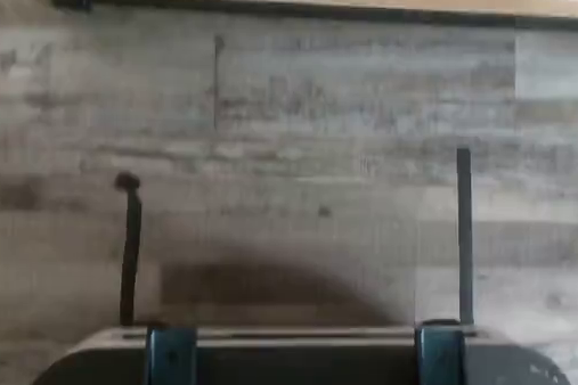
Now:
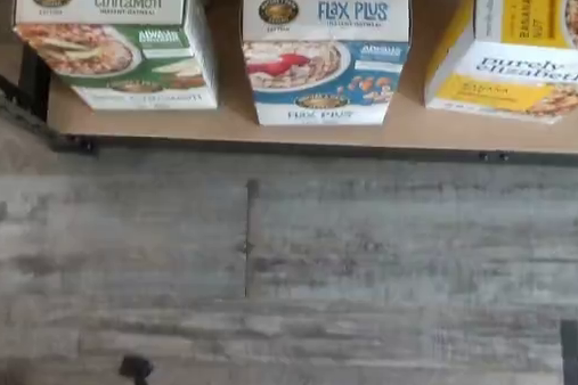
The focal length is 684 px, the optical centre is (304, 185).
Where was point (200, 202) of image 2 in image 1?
[176, 53]
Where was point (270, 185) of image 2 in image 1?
[233, 40]
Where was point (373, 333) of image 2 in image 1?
[315, 157]
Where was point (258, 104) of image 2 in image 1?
out of view
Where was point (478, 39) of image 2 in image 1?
out of view
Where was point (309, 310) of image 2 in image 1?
[265, 139]
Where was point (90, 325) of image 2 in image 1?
[89, 149]
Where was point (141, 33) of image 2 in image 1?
out of view
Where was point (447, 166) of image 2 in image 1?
[375, 27]
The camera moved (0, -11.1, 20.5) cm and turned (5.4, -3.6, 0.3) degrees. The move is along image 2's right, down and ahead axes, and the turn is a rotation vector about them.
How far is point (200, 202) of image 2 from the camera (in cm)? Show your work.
Match in image 1: (176, 53)
Lens distortion: small
Without the rotation = (176, 53) rotated by (-5.4, 3.6, -0.3) degrees = (221, 120)
Disparity in y = 120 - 202 = -82 px
Pixels from centre = 120 - 185 = -65 px
Depth = (focal length * move down - pixels from centre * move ahead) / disparity = (684 * (-11.1) - (-65) * 20.5) / (-82) = (-7592.4 - (-1332.5)) / (-82) = -6259.9 / (-82) = 76.3 cm
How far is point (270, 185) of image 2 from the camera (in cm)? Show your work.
Match in image 1: (233, 40)
Lens distortion: small
Without the rotation = (233, 40) rotated by (-5.4, 3.6, -0.3) degrees = (276, 107)
Disparity in y = 107 - 185 = -78 px
Pixels from centre = 107 - 185 = -78 px
Depth = (focal length * move down - pixels from centre * move ahead) / disparity = (684 * (-11.1) - (-78) * 20.5) / (-78) = (-7592.4 - (-1599)) / (-78) = -5993.4 / (-78) = 76.8 cm
